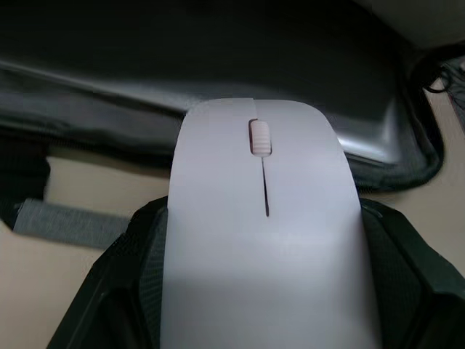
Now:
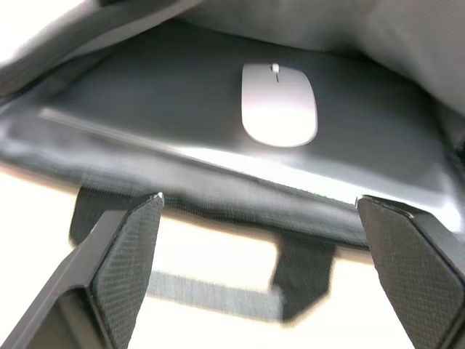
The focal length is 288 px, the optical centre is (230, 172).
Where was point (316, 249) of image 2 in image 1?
hidden
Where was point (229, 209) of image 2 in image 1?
hidden
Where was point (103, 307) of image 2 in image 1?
on the gripper
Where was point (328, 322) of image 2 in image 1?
hidden
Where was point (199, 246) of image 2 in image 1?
hidden
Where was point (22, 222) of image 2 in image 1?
out of view
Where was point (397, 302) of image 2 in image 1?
on the gripper
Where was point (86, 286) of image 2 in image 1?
on the gripper
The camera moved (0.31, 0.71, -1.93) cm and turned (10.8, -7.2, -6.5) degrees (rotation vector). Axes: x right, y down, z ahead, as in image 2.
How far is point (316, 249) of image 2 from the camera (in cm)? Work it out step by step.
In image 1: hidden, so can't triangulate
Depth ≈ 16.3 cm
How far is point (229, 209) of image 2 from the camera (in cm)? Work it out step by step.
In image 1: hidden, so can't triangulate
Depth ≈ 17.2 cm
